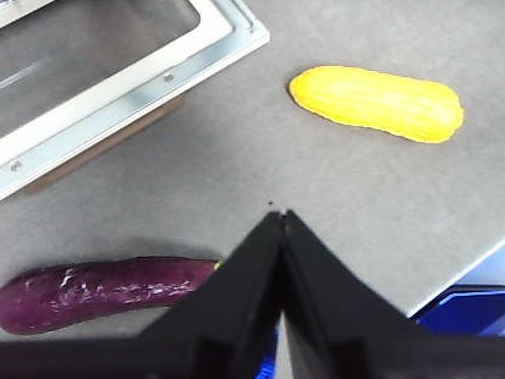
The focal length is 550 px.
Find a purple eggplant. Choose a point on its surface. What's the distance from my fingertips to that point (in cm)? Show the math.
Where the fingertips would meet: pixel (285, 250), depth ≈ 12.3 cm
Purple eggplant: pixel (49, 298), depth ≈ 36.2 cm
Forward = object depth − fingertip depth = 36.2 − 12.3 = 23.9 cm
Right of the fingertips ≈ -15.1 cm
Down from the fingertips ≈ 8.9 cm
Total distance = √(forward² + right² + down²) = √(23.9² + (-15.1)² + 8.9²) = 29.6 cm
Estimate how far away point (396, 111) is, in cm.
42.7
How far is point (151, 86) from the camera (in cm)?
41.5
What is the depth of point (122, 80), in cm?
41.9
